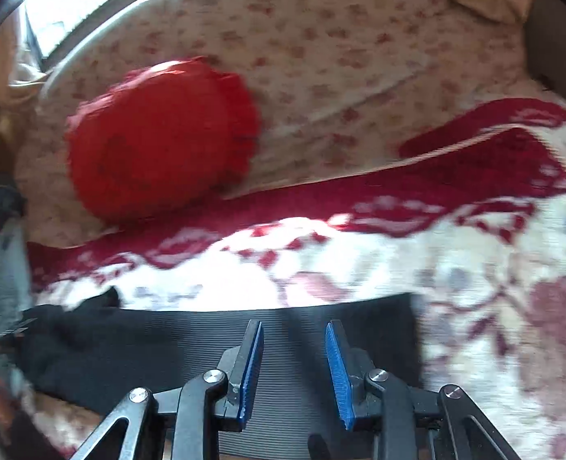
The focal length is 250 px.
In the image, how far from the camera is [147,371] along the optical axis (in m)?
0.168

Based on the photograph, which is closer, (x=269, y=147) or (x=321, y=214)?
(x=321, y=214)

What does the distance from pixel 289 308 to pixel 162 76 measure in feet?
1.273

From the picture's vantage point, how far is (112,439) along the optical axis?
0.129 feet

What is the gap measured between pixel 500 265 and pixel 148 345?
340 millimetres

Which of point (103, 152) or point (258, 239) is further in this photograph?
point (103, 152)

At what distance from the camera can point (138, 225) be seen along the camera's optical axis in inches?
15.90

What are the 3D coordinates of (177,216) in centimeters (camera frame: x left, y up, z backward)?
(16.9, 2.6, -37.9)

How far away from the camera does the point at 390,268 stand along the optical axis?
0.688ft

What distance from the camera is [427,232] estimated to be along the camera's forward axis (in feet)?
0.745

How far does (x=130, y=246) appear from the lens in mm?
358

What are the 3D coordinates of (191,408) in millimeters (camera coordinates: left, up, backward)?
(27, -50, -55)

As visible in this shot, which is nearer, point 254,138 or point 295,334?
point 295,334

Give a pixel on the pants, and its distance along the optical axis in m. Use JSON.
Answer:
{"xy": [191, 342], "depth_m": 0.183}

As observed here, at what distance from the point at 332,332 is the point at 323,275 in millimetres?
122

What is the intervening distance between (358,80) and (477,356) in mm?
455

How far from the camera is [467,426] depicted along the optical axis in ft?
0.133

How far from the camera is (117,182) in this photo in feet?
1.250
